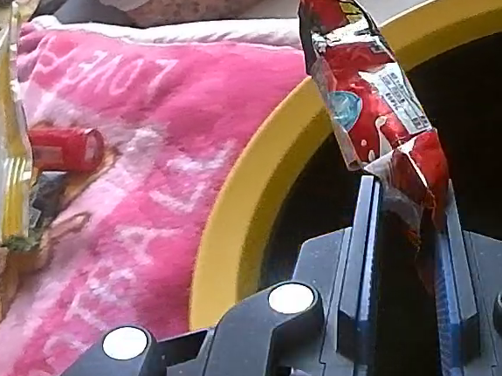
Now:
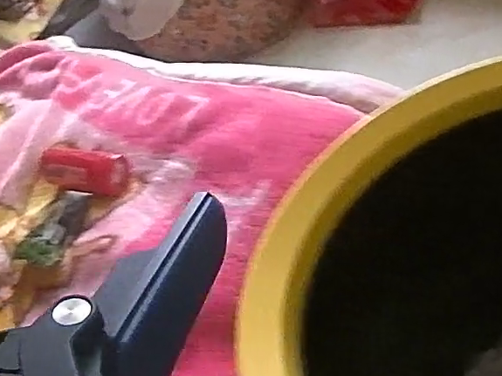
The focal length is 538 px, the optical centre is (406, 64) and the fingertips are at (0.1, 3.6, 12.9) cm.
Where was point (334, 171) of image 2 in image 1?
[292, 122]
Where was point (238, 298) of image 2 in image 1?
[194, 267]
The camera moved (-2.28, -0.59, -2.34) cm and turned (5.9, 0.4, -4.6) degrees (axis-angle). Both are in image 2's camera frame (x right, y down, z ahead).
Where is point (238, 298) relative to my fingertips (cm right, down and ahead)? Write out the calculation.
Match in image 1: (194, 267)
Lens distortion: too large to triangulate
Estimated depth ≈ 25.8 cm
Right of the camera ≈ -9.0 cm
Down from the camera ≈ 12.6 cm
From the fingertips = (right, down, depth) - fingertips = (-9.0, 12.6, 25.8) - (0.1, 3.6, 12.9) = (-9.1, 9.0, 12.9) cm
Would closing now pinch that exact spot? no
